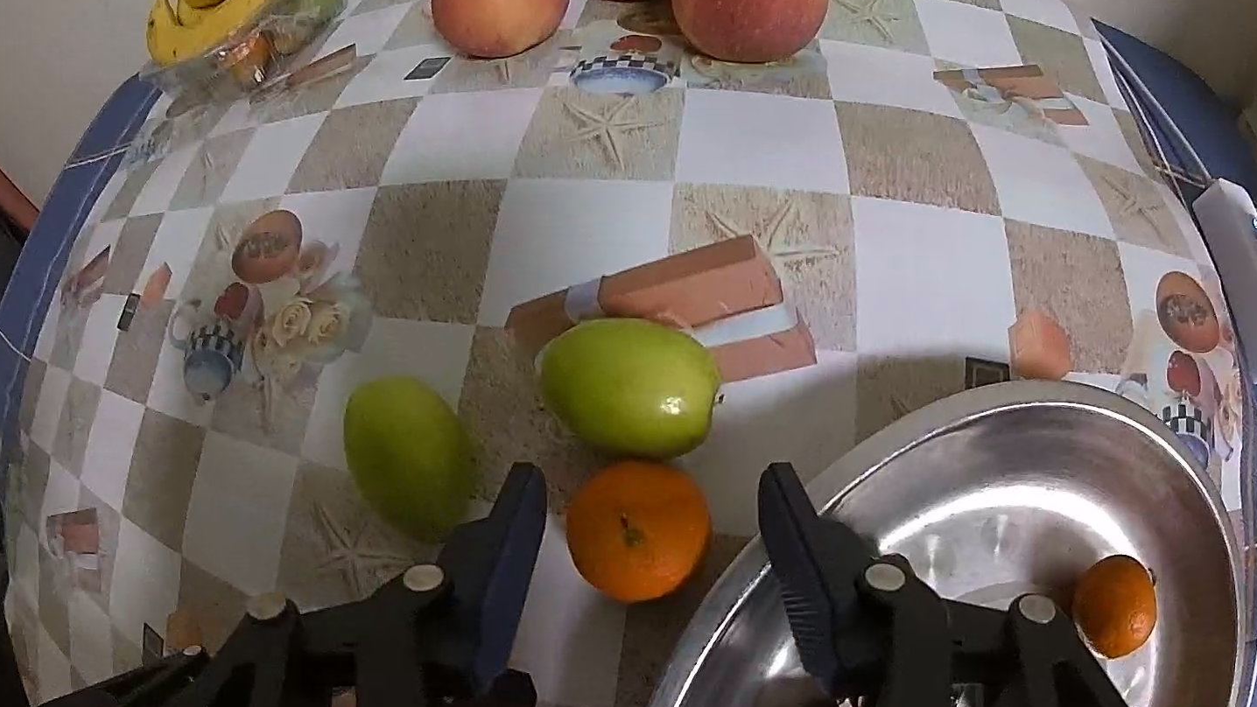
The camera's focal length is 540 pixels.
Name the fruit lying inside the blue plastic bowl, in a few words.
The bowl is shiny metal; it holds a small orange citrus fruit.
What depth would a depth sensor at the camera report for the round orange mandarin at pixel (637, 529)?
12.9 cm.
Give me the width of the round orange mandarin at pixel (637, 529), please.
3.9 cm.
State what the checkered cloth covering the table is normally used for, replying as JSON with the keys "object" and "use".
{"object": "tablecloth", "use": "covering and protecting a table"}
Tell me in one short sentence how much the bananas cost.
I can't tell the price of the bananas from a photo.
